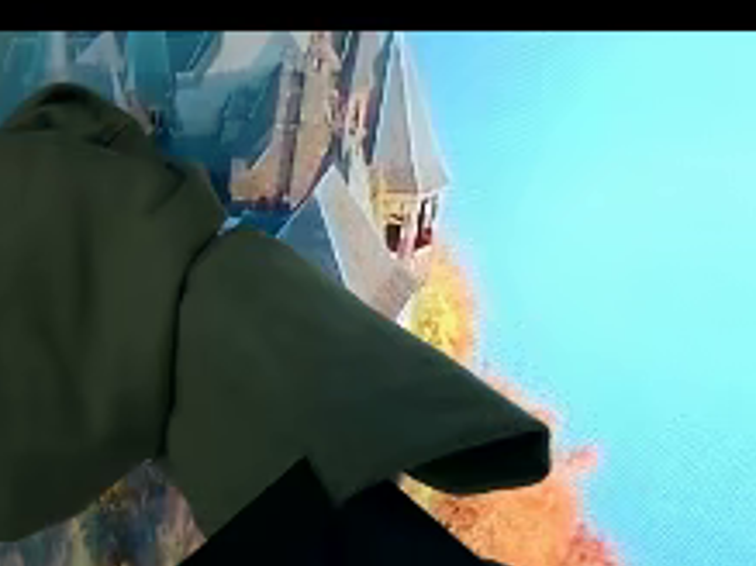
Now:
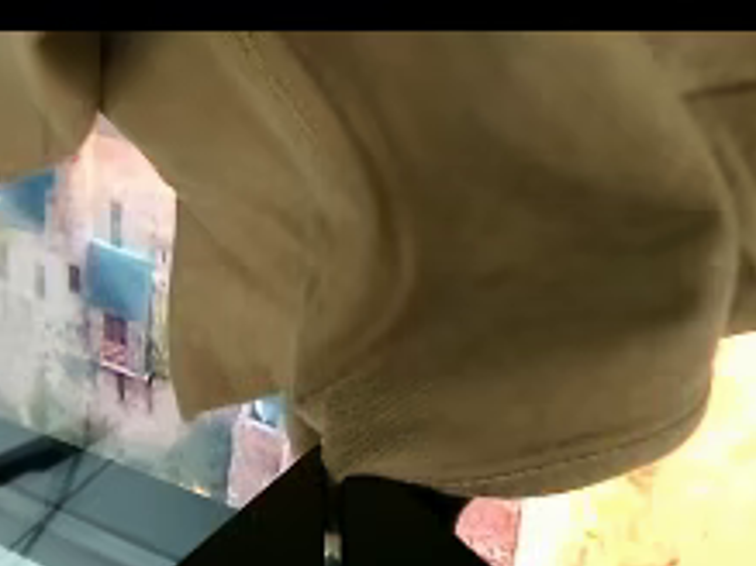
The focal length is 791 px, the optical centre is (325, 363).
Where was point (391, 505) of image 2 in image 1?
on the gripper
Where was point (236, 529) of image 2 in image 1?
on the gripper
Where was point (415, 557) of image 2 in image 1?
on the gripper
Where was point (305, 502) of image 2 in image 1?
on the gripper
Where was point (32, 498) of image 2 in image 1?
out of view
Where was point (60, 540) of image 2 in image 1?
out of view
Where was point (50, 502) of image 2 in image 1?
out of view
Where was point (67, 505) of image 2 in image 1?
out of view
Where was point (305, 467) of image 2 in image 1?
on the gripper
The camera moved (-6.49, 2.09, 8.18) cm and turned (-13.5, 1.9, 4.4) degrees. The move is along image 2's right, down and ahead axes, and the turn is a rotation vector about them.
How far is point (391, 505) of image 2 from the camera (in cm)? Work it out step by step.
Match in image 1: it moves with the camera, so can't triangulate
Depth ≈ 16.0 cm
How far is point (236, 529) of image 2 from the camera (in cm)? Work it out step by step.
Match in image 1: it moves with the camera, so can't triangulate
Depth ≈ 14.7 cm
